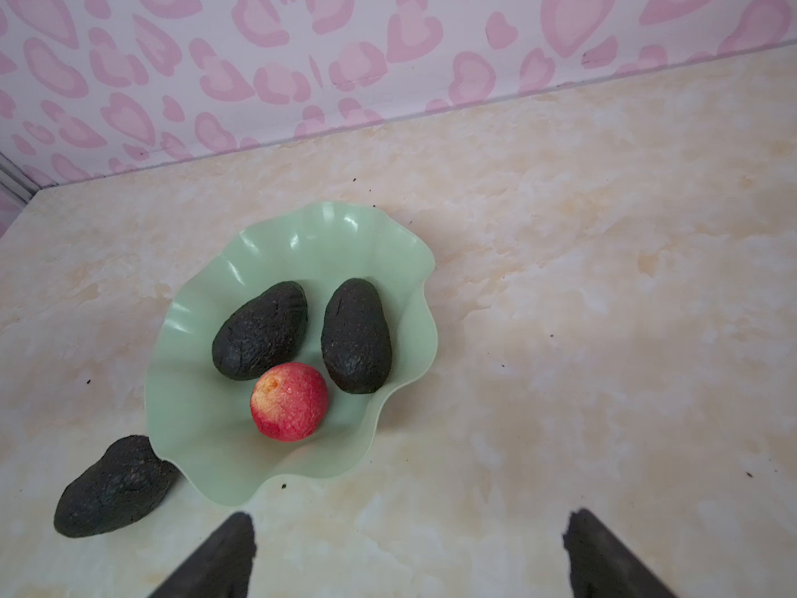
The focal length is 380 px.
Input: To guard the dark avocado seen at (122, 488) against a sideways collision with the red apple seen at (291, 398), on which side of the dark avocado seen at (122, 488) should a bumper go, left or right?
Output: Right.
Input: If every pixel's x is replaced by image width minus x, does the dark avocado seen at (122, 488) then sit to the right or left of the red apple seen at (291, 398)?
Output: Right.
